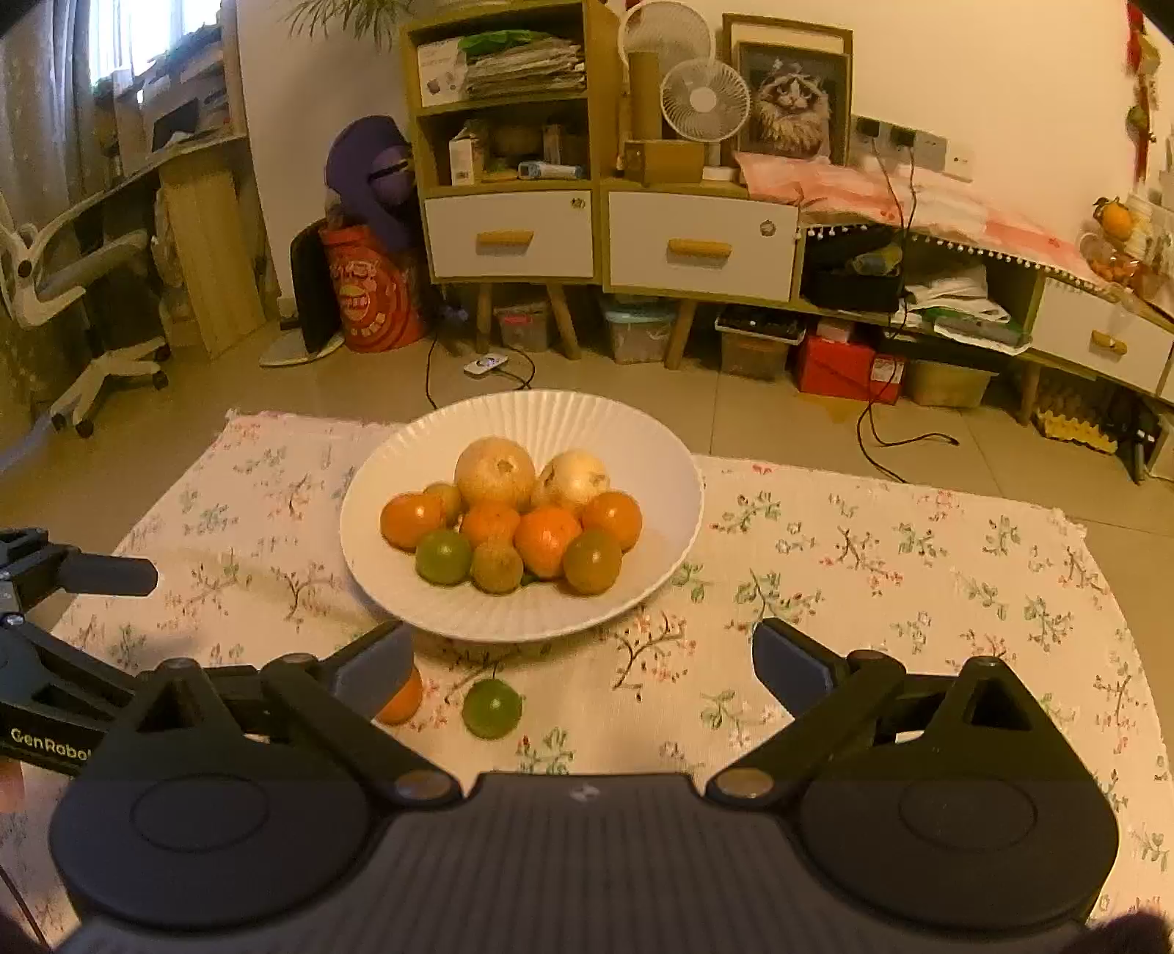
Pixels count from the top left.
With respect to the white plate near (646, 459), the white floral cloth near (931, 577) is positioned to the right in the frame.
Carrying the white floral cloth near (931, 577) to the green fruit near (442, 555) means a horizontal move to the left in the frame.
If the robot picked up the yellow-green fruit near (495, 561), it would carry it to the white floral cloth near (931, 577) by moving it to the right in the frame.
